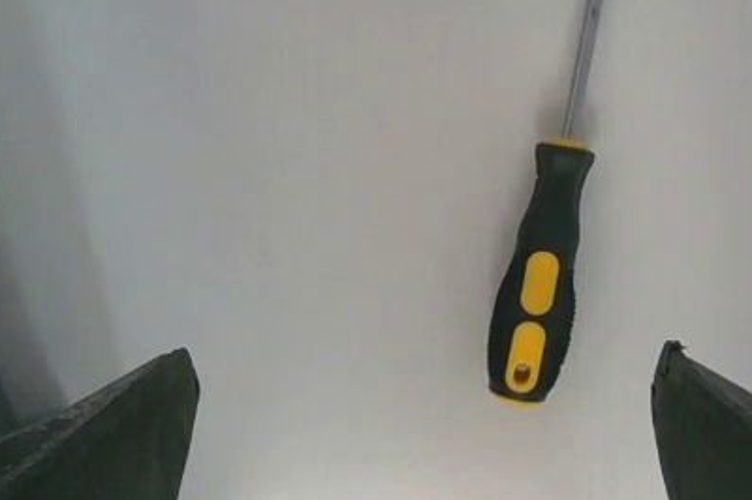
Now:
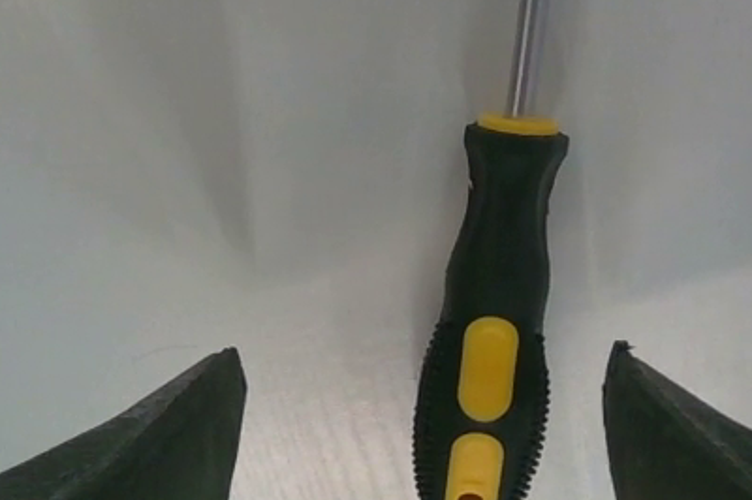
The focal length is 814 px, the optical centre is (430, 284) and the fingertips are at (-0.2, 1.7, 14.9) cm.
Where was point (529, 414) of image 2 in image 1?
[562, 316]
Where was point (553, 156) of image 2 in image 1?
[586, 162]
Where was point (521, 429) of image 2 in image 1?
[558, 324]
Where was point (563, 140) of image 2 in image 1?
[592, 155]
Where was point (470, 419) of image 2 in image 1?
[526, 313]
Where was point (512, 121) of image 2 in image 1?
[563, 139]
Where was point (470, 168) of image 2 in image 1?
[537, 168]
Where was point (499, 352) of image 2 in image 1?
[547, 273]
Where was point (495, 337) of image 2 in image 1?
[545, 263]
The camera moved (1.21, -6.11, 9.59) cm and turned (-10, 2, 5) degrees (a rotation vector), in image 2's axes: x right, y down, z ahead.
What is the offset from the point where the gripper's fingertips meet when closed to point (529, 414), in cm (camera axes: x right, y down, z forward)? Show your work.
Same point in image 1: (562, 316)
Lens distortion: small
Corrected for the turn = (562, 316) rotated by (10, -2, -5) degrees = (530, 163)
Shift in y = 163 − 414 = -251 px
Pixels from centre = 163 − 284 = -121 px
Depth = (focal length × move down − pixels from centre × move ahead) ÷ shift = (814 × (-6.11) − (-121) × 9.59) ÷ (-251) = (-4973.54 − (-1160.39)) ÷ (-251) = -3813.15 ÷ (-251) = 15.2 cm
Right of the camera = (x − centre x) × depth ÷ focal length = (529 − 430) × 15.2 ÷ 814 = 1.8 cm
Down from the camera = (y − centre y) × depth ÷ focal length = (414 − 284) × 15.2 ÷ 814 = 2.4 cm
Offset = (right, down, depth) − fingertips = (1.8, 2.4, 15.2) − (-0.2, 1.7, 14.9) = (2.0, 0.7, 0.3) cm
Between the fingers? maybe
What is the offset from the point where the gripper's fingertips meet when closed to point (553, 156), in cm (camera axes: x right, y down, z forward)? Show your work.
Same point in image 1: (586, 162)
Lens distortion: small
Corrected for the turn = (586, 162) rotated by (10, -2, -5) degrees = (545, 0)
Shift in y = 0 − 156 = -156 px
Pixels from centre = 0 − 284 = -284 px
Depth = (focal length × move down − pixels from centre × move ahead) ÷ shift = (814 × (-6.11) − (-284) × 9.59) ÷ (-156) = (-4973.54 − (-2723.56)) ÷ (-156) = -2249.98 ÷ (-156) = 14.4 cm
Right of the camera = (x − centre x) × depth ÷ focal length = (553 − 430) × 14.4 ÷ 814 = 2.2 cm
Down from the camera = (y − centre y) × depth ÷ focal length = (156 − 284) × 14.4 ÷ 814 = -2.3 cm
Offset = (right, down, depth) − fingertips = (2.2, -2.3, 14.4) − (-0.2, 1.7, 14.9) = (2.4, -4.0, -0.5) cm
Between the fingers? no
